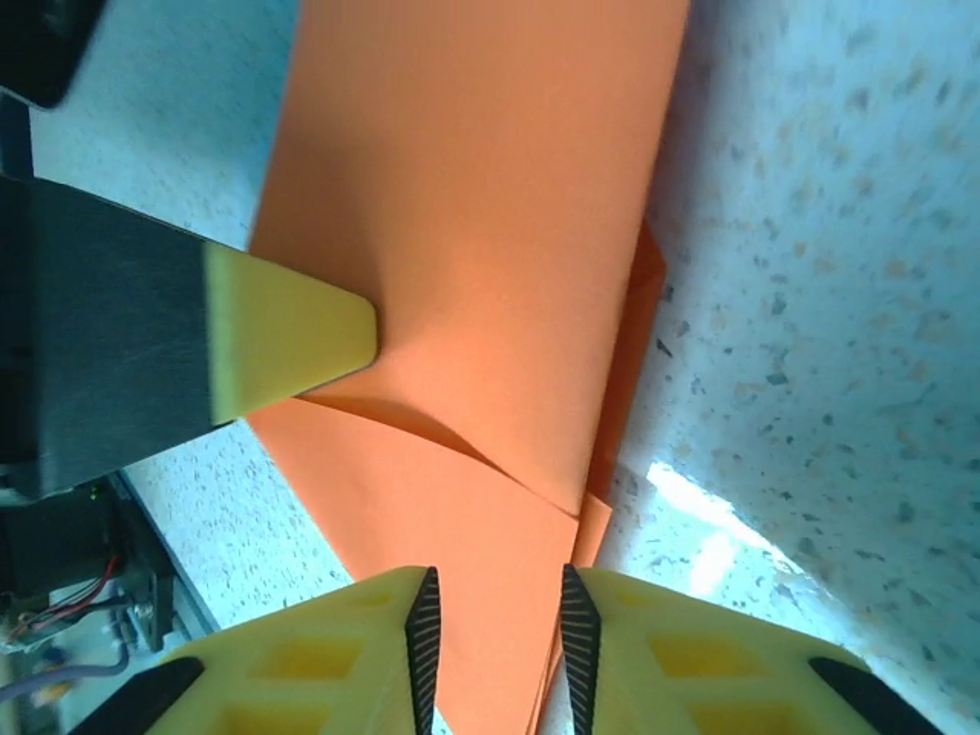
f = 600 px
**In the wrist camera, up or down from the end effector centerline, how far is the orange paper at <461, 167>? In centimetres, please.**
up 5.5

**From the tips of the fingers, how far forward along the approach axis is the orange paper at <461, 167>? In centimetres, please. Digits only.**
6.3

